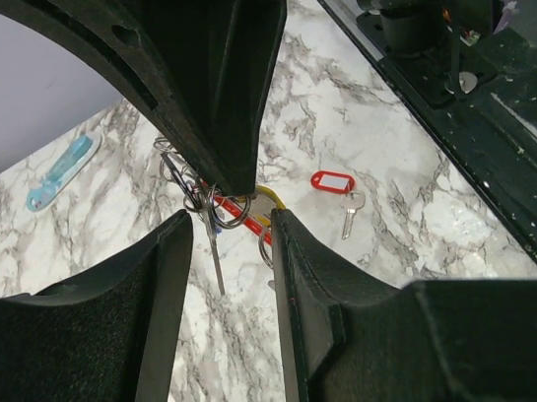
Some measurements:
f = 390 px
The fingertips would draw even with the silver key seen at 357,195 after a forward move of 14.6cm.
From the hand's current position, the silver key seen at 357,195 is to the right.
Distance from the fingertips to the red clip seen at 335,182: 27.0cm.
